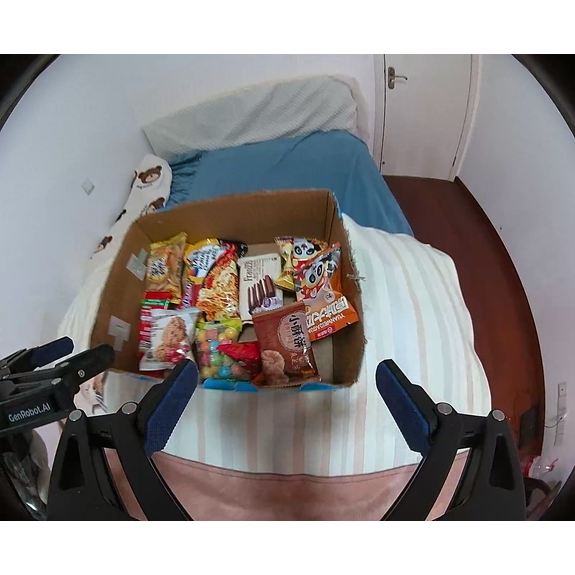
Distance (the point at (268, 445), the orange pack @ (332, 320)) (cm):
20
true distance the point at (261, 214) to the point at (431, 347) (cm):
35
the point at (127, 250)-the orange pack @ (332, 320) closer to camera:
orange pack @ (332, 320)
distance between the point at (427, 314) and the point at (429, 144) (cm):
209
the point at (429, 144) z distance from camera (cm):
137
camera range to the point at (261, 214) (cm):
34
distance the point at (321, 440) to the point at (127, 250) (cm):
44
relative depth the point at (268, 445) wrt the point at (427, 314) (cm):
-6
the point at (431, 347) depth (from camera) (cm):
30
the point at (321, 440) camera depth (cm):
26
